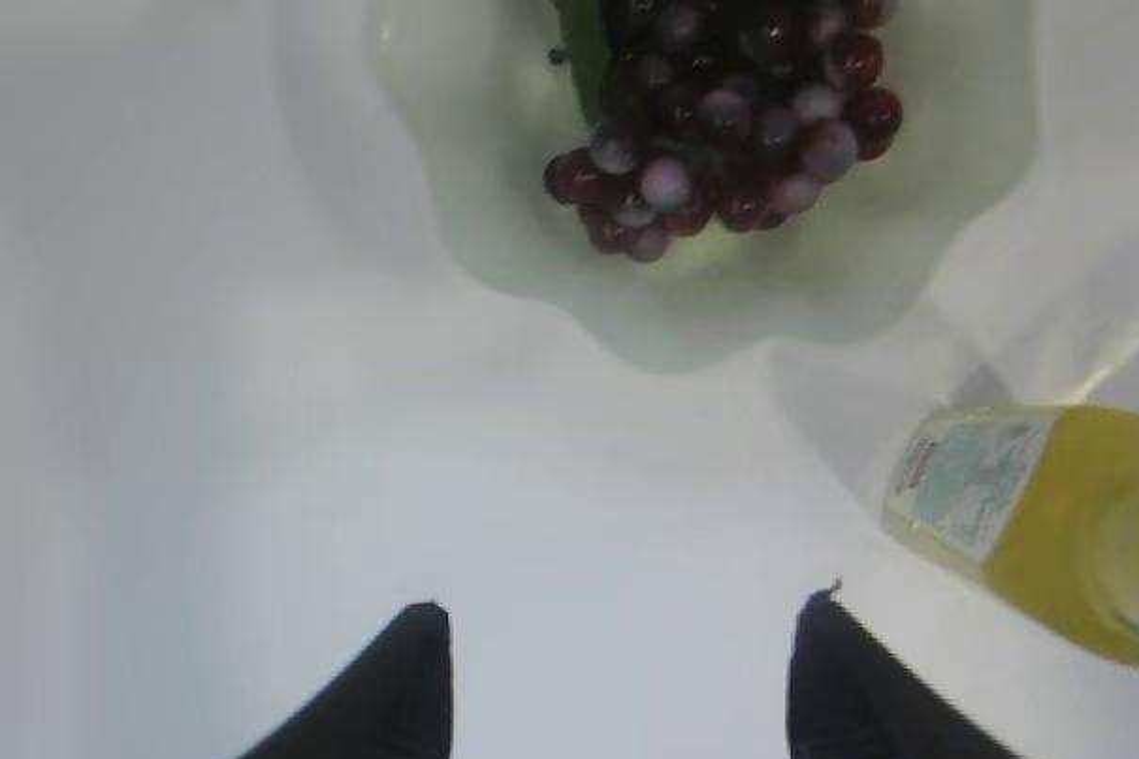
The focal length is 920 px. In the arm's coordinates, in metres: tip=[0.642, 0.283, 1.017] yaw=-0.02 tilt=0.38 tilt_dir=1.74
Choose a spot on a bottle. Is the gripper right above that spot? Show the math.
Bottle: pixel (1068, 509)
Where the gripper would land: (656, 502)
Offset right in the picture ≈ 0.100 m
Offset up in the picture ≈ 0.012 m
Picture right, in the arm's axes = (cos(yaw), sin(yaw)) = (cos(-0.02), sin(-0.02)) = (1.000, -0.020)
Picture up, in the arm's axes = (-sin(yaw), cos(yaw)) = (0.020, 1.000)
Move = offset right × picture right + offset up × picture up = 0.100 × (1.000, -0.020) + 0.012 × (0.020, 1.000) = (0.100, 0.010) m
Target = tip + move = (0.642, 0.283) + (0.100, 0.010) = (0.742, 0.293) m
Length of the move = √(0.100² + 0.010²) = 0.100 m
Lined up (within 0.02 m)? 0.100 ≥ 0.02, so no
